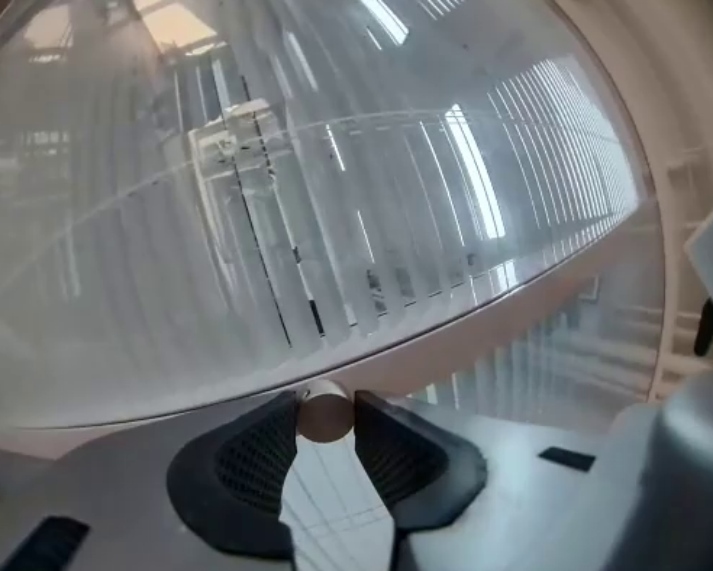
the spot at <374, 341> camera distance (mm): 131
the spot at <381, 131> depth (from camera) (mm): 132
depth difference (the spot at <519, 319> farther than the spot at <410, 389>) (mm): 23
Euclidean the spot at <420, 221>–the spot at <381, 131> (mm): 67
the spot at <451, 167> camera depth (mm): 149
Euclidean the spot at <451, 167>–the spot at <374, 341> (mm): 136
